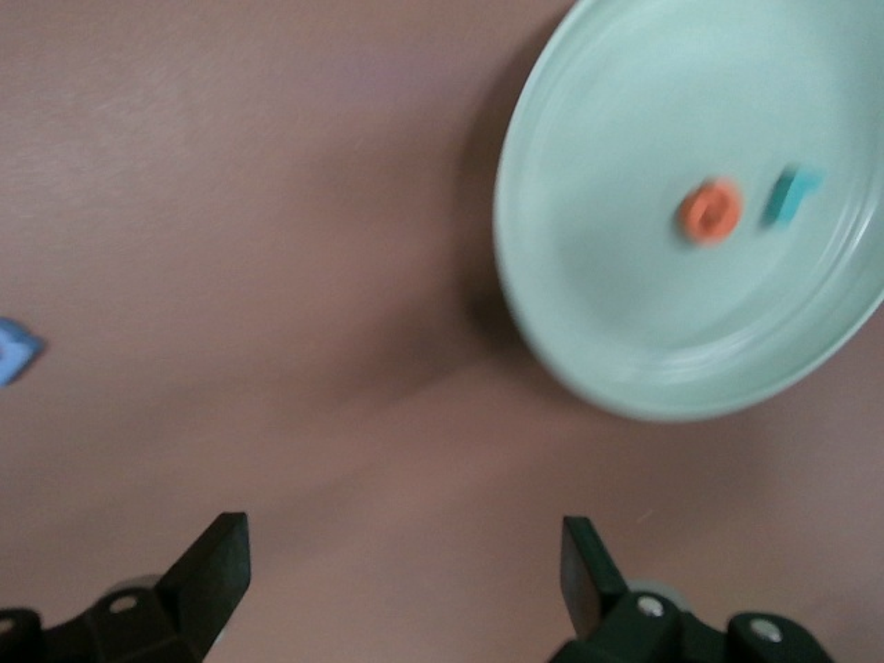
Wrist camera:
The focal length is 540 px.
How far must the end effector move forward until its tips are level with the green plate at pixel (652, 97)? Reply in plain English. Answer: Close to 7.3 centimeters.
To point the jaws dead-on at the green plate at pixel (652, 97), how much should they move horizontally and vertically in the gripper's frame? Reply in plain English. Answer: It needs 9.7 centimeters right and 15.0 centimeters up.
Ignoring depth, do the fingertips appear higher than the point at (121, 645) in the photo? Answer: Yes.
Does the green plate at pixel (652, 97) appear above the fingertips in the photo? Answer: Yes.
